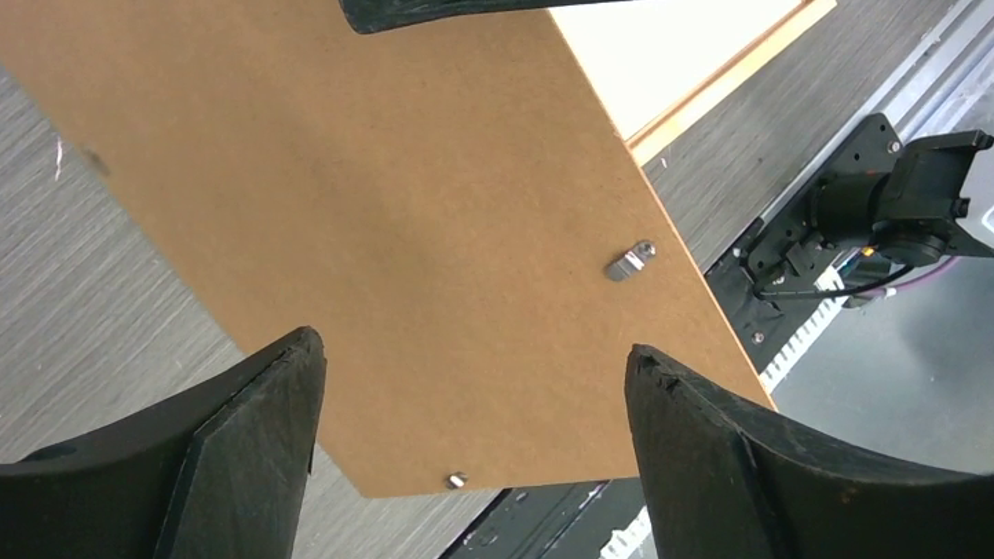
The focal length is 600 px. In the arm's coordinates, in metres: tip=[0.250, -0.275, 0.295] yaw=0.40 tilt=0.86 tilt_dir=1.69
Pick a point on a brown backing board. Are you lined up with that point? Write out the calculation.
Brown backing board: at (382, 186)
Where the gripper would land, going straight down: (400, 303)
Error right in the image: about -0.011 m
Error up in the image: about 0.048 m
Image right, in the arm's axes = (cos(yaw), sin(yaw)) = (cos(0.40), sin(0.40)) = (0.921, 0.389)
Image up, in the arm's axes = (-sin(yaw), cos(yaw)) = (-0.389, 0.921)
Move = error right * image right + error up * image up = -0.011 * (0.921, 0.389) + 0.048 * (-0.389, 0.921) = (-0.029, 0.040) m
New position = tip + move = (0.250, -0.275) + (-0.029, 0.040) = (0.221, -0.235) m
Distance to move = sqrt((-0.029)^2 + 0.040^2) = 0.049 m
Lined up (within 0.02 m)? 0.049 >= 0.02, so no
